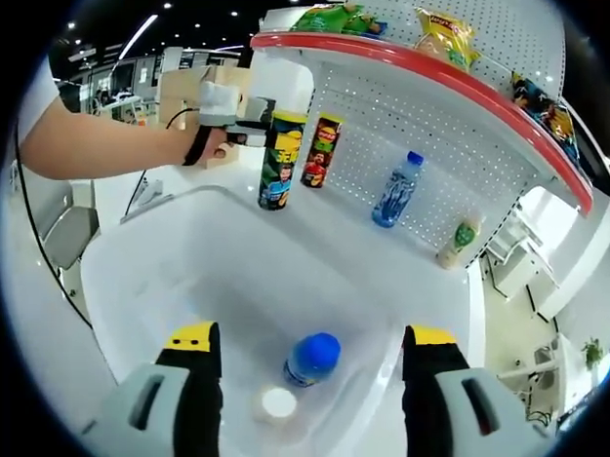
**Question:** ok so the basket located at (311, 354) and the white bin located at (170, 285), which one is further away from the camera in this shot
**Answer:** That's the white bin.

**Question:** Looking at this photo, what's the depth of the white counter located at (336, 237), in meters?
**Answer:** Roughly 0.444 m from the viewpoint.

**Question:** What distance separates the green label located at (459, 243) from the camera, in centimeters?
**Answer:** It's 39.8 cm away.

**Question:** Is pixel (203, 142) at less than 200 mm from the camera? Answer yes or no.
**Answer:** no

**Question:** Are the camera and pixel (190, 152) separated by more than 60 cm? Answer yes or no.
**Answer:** no

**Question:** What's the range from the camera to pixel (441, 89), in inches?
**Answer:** The depth is 7.4 in.

